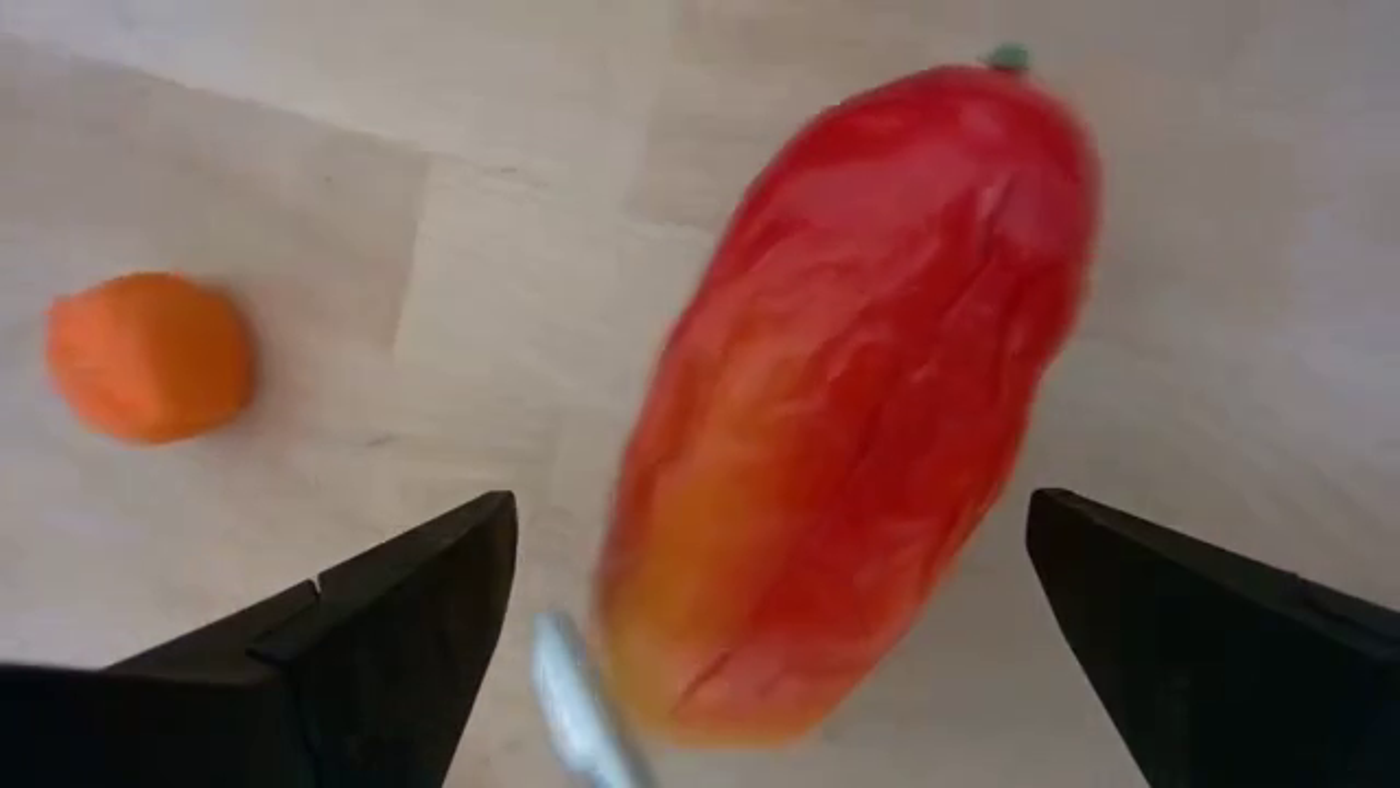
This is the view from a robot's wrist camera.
width of the elongated red-yellow fruit at pixel (x=871, y=329)? 48 mm
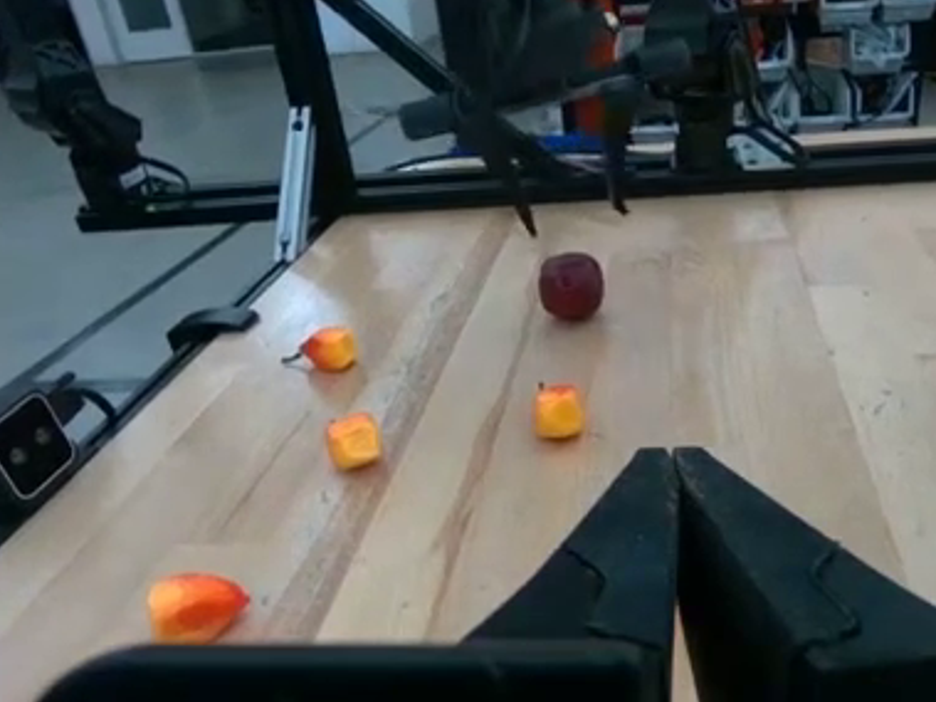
width of the dark red ball at pixel (x=571, y=285)? 42 mm
